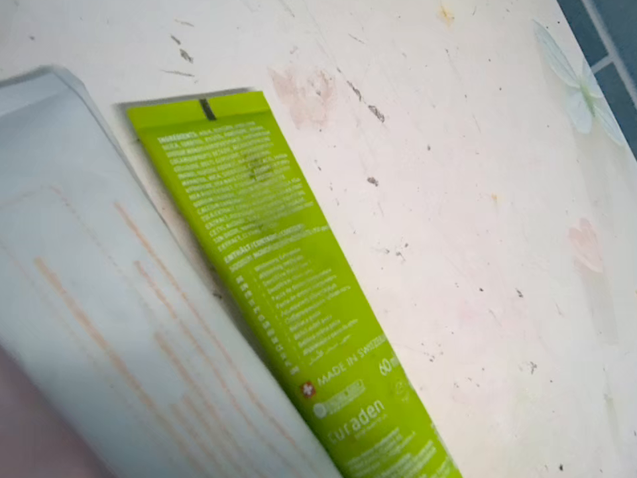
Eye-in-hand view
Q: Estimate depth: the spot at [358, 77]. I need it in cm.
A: approx. 19.5 centimetres
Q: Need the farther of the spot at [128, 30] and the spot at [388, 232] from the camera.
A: the spot at [388, 232]
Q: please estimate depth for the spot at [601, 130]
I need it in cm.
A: approx. 34.7 centimetres
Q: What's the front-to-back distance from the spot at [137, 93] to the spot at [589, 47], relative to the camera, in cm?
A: approx. 29.0 centimetres
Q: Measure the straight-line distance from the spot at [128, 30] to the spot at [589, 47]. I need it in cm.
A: approx. 43.6 centimetres
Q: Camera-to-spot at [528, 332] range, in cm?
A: approx. 20.5 centimetres
